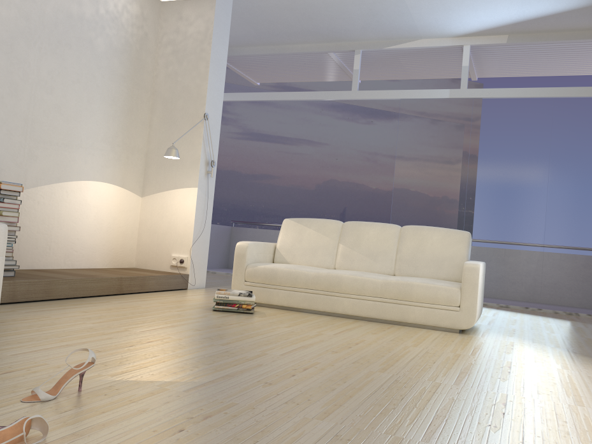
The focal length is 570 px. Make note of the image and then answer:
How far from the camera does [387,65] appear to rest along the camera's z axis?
29.1ft

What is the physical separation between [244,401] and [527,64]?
7.72 m

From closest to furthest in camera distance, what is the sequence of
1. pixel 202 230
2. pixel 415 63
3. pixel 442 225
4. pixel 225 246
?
pixel 202 230 → pixel 442 225 → pixel 415 63 → pixel 225 246

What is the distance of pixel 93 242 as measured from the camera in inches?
223

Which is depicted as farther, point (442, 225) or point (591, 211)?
point (442, 225)

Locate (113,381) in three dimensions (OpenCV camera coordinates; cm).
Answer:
(-71, 62, 222)

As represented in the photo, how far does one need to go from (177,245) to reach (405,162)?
348cm

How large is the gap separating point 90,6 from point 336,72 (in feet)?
15.9

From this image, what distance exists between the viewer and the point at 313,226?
5.61 m

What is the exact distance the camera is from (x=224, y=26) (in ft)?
20.7

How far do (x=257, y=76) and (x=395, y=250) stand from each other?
5875mm

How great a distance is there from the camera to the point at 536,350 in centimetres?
389

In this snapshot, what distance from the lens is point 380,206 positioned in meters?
13.7

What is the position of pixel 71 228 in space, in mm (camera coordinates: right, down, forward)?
(-2121, 60, 5386)

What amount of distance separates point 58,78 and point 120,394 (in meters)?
3.90

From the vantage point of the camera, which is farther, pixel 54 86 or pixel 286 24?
pixel 286 24

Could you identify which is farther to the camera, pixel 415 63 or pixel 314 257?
pixel 415 63

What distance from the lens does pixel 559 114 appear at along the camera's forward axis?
23.4ft

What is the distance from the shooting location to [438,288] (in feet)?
14.7

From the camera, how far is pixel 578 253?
22.8 feet

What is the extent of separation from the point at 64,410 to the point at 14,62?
377 cm

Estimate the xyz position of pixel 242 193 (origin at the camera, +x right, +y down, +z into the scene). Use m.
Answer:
(-1.20, -0.63, 12.69)

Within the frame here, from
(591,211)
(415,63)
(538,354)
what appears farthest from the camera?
(415,63)
